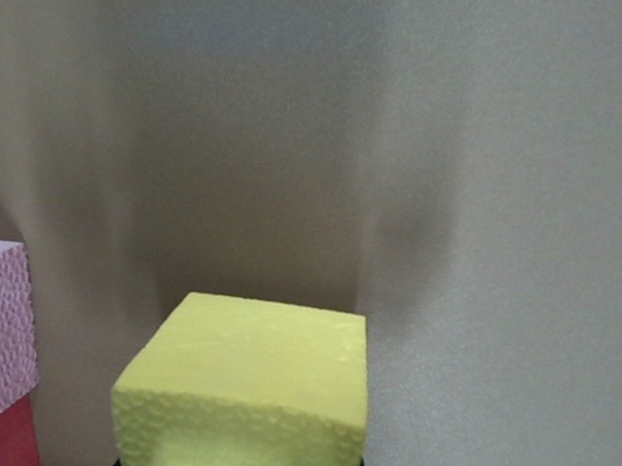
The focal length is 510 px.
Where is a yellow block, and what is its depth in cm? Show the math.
Location: (238, 407)
Opposite edges: (117, 439), (363, 439)
Apparent size = 363 − 117 = 246 px
True size ≈ 5.7 cm
Distance = focal length × true size / apparent size = 510 × 5.7 / 246 = 11.8 cm
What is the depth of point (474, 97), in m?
0.16
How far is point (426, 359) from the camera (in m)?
0.18
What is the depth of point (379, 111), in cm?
16.1
